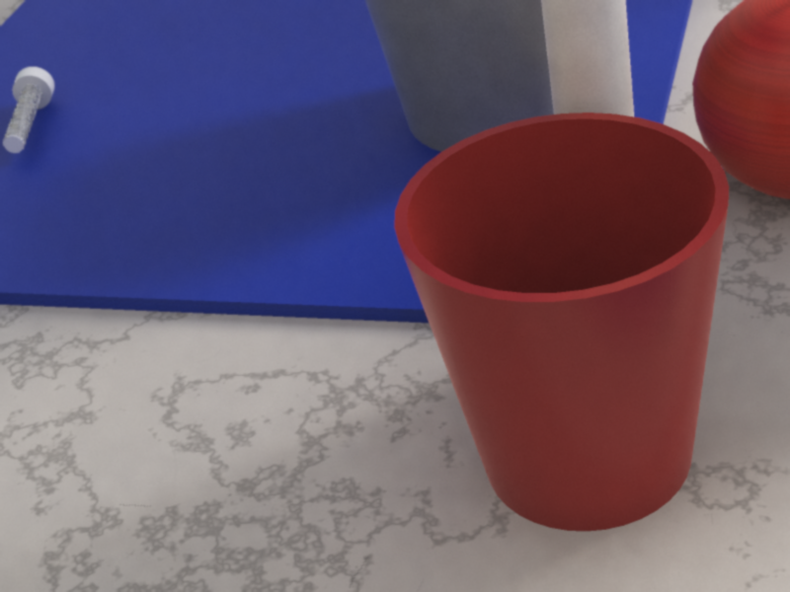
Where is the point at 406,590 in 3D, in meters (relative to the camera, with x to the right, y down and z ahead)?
(0.003, 0.072, 0.361)

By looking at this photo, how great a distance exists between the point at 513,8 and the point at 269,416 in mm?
151

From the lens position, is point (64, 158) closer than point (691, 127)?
No

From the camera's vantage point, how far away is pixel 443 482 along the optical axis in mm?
389

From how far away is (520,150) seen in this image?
0.370 meters

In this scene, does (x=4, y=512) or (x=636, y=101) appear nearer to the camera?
(x=4, y=512)

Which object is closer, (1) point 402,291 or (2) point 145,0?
(1) point 402,291

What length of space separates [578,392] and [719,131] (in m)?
0.146

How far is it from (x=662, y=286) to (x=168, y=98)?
1.014 feet

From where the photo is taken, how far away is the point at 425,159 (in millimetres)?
509

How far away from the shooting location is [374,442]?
0.406 meters

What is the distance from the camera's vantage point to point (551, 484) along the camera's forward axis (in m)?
0.356

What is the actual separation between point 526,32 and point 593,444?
175mm

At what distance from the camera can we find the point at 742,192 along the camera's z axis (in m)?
0.472

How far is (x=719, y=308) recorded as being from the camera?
0.428 meters

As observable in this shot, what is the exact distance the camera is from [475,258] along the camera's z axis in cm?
37.6

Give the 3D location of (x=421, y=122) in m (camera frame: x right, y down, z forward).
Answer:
(0.009, -0.060, 0.508)
